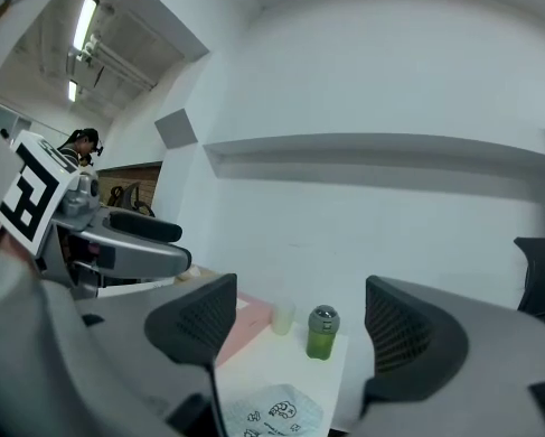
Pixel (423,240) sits 476 mm from the camera.
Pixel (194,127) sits 831 mm from the camera.
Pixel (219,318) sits 84 mm from the camera.
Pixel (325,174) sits 693 mm from the camera.
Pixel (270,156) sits 849 mm from the camera.
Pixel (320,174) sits 704 mm from the camera.
